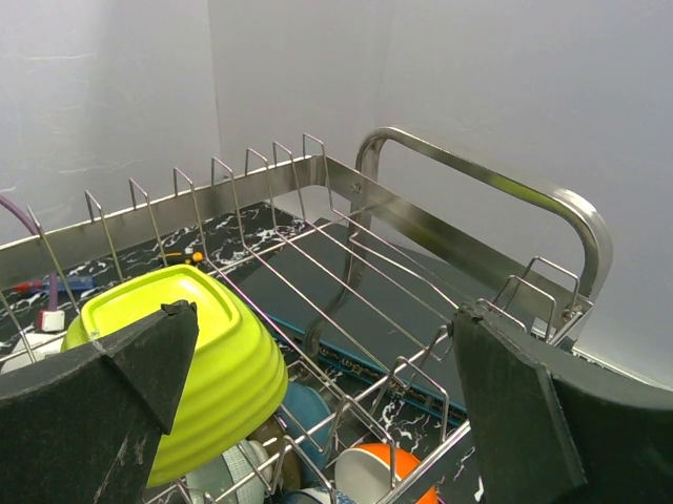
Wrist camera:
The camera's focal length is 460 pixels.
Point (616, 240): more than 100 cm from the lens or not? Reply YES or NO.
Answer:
NO
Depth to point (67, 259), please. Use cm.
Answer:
Roughly 29.1 cm from the viewpoint.
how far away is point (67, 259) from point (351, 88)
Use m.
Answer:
0.641 m
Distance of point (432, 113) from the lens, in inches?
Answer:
Estimated at 29.5 in.
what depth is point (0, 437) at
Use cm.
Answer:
It's roughly 6.5 cm from the lens.
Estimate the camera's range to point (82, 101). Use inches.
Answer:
The camera is 31.2 in from point (82, 101).
